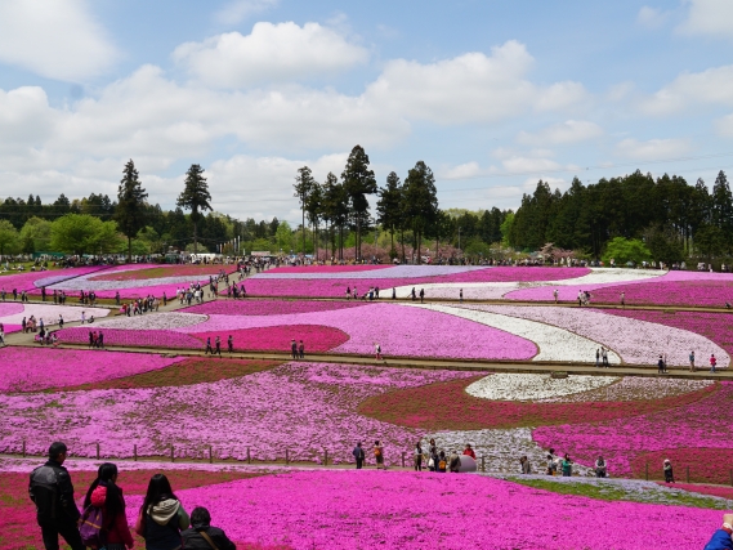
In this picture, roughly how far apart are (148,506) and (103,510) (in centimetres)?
94

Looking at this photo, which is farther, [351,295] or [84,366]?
[351,295]

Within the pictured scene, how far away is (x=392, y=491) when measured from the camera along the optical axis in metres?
18.6

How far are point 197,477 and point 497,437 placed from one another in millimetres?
14774

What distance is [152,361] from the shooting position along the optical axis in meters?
43.6

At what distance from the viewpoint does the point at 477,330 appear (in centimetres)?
5150

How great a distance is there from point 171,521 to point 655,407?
3233 centimetres

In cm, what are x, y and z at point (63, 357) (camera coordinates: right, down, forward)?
(-1984, 541, 4413)

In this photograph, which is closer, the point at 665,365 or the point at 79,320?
the point at 665,365

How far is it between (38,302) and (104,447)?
155 feet

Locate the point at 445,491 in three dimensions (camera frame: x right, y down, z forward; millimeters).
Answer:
(2162, 5961, 18688)

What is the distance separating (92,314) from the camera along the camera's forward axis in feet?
195

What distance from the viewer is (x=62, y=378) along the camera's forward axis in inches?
1566

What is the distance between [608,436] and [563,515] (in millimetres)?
16630

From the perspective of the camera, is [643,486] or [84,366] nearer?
[643,486]

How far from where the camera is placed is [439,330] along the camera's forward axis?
2032 inches

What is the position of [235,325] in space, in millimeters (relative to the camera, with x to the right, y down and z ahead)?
(-10748, 4115, 55257)

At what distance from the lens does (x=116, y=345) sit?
1915 inches

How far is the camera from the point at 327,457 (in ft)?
92.7

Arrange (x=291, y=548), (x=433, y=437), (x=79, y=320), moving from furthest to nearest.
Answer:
(x=79, y=320) > (x=433, y=437) > (x=291, y=548)

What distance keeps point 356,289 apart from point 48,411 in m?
37.1

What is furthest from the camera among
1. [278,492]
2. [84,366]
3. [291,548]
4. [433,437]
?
[84,366]

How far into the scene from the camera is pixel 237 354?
46.4m
